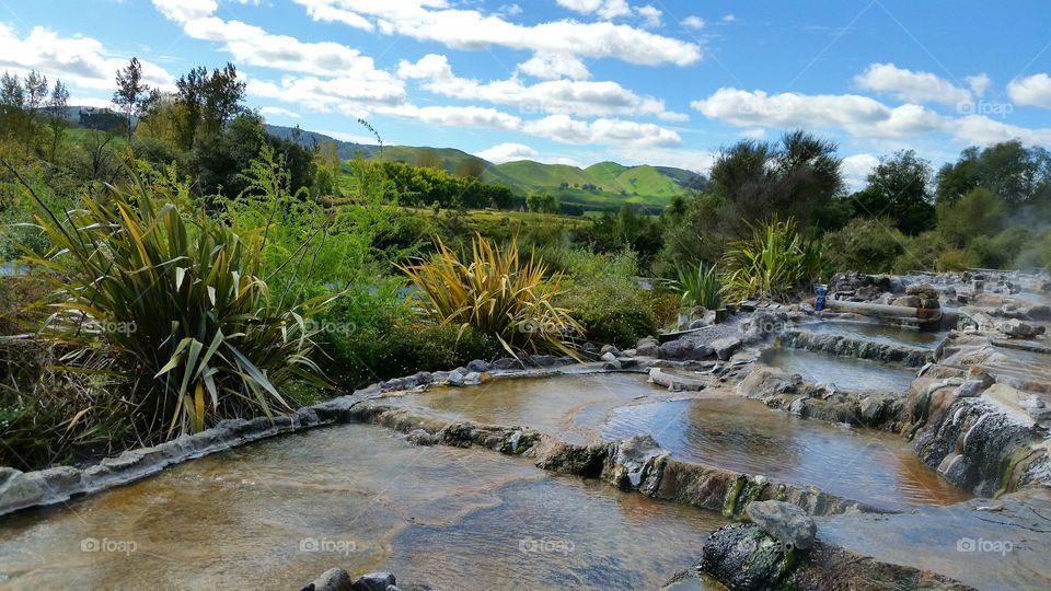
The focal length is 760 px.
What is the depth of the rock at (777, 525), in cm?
290.0
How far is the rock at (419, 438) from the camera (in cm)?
486.7
